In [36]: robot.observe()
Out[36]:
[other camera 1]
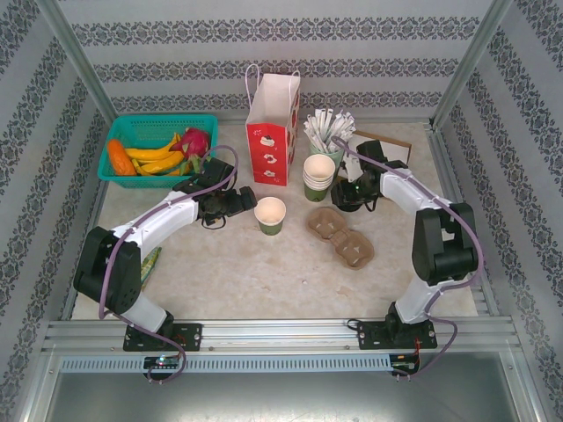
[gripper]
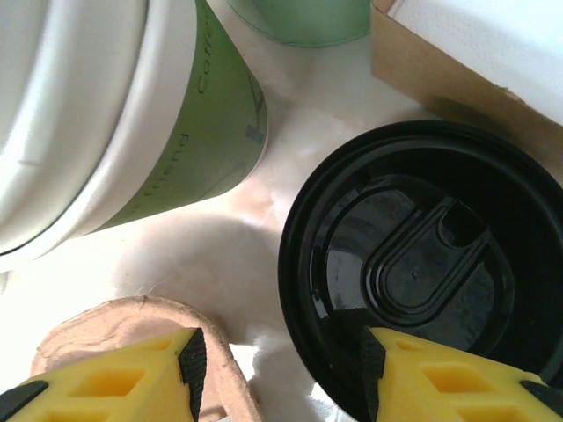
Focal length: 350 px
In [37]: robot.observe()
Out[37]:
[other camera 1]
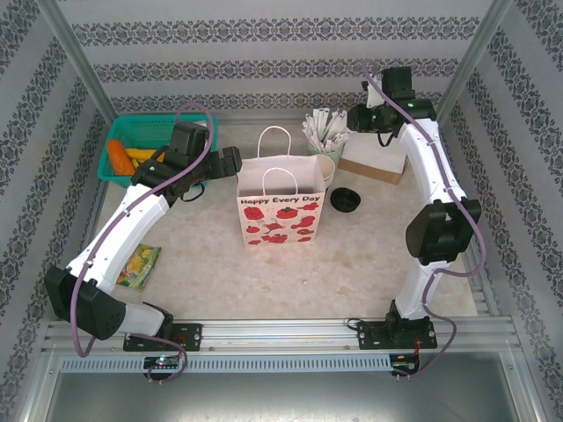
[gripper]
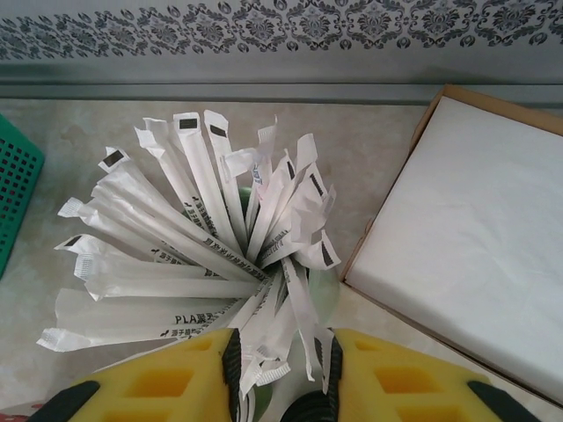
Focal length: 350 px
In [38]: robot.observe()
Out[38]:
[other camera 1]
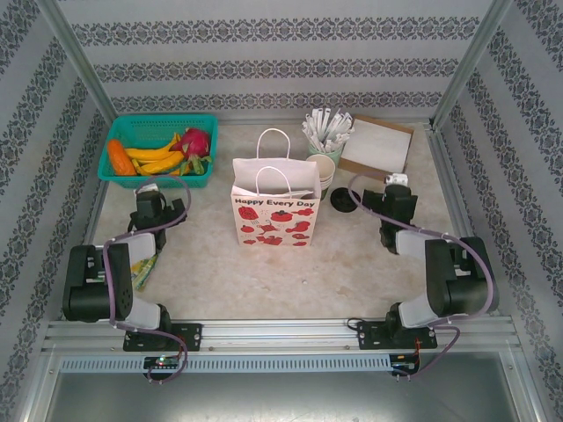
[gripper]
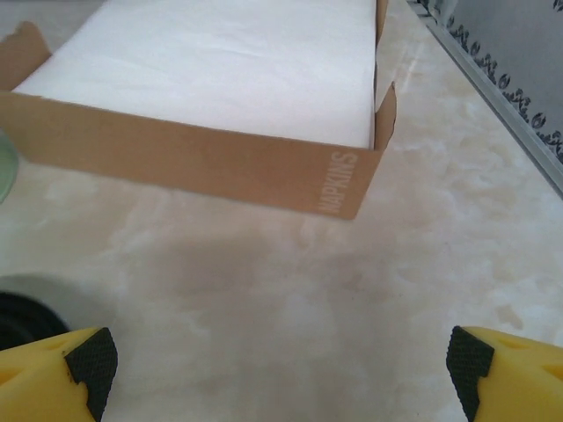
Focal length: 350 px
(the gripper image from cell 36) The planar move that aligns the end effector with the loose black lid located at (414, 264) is 4.8 cm right and 0.0 cm up.
